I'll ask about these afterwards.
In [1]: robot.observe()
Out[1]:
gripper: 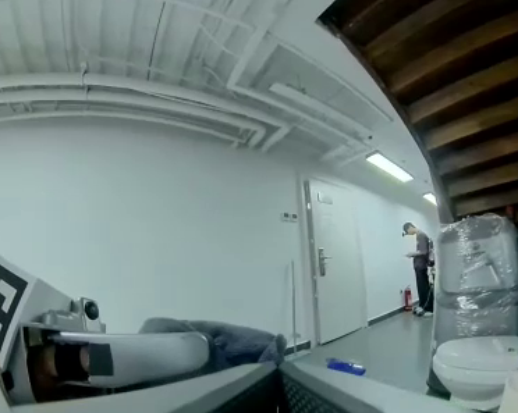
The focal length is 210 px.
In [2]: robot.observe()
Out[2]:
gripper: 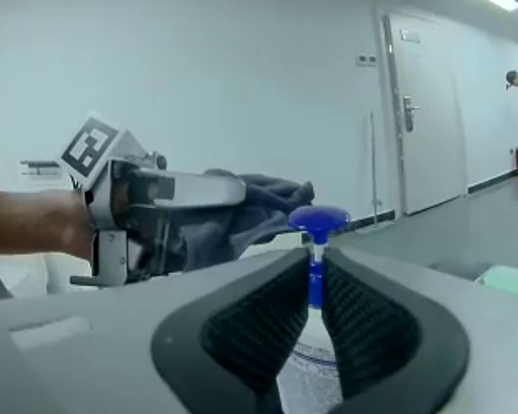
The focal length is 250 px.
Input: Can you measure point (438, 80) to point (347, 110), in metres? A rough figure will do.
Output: About 1.2 m
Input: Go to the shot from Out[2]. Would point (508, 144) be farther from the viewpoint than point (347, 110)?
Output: Yes
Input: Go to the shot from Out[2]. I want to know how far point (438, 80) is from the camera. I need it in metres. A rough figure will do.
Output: About 1.9 m
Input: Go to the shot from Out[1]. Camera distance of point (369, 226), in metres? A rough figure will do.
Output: About 2.9 m
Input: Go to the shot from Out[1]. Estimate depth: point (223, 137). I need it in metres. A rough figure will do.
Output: About 2.1 m
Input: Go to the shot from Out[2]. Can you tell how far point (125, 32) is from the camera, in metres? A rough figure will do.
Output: About 1.5 m
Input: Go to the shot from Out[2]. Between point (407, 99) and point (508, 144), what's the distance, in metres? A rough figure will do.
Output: About 2.0 m
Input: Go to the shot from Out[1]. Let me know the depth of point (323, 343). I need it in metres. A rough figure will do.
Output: About 1.9 m
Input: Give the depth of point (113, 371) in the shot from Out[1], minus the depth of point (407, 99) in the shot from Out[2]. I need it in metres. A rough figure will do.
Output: -1.8 m
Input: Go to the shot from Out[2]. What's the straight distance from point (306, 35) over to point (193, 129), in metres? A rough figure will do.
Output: About 1.2 m
